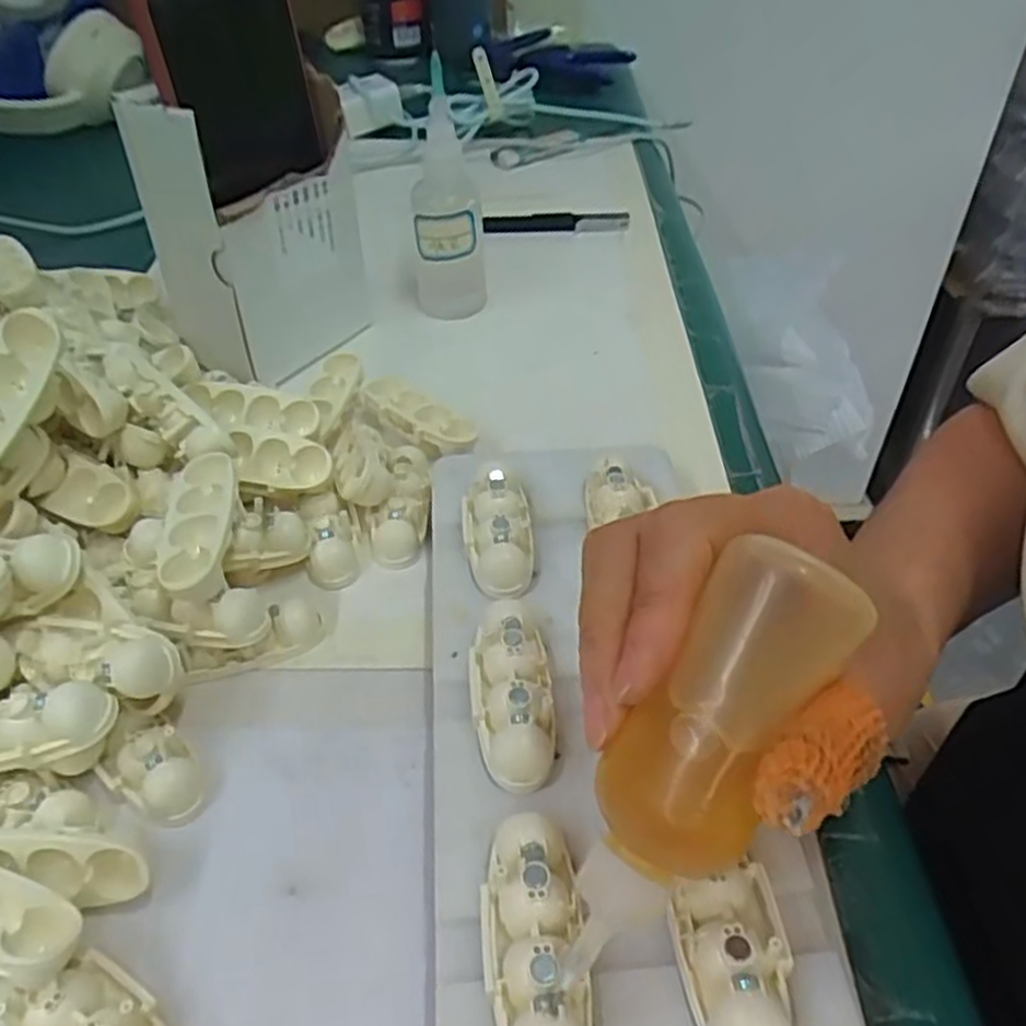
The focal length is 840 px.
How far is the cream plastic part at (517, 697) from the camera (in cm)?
25.6
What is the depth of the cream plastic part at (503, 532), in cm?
30.7
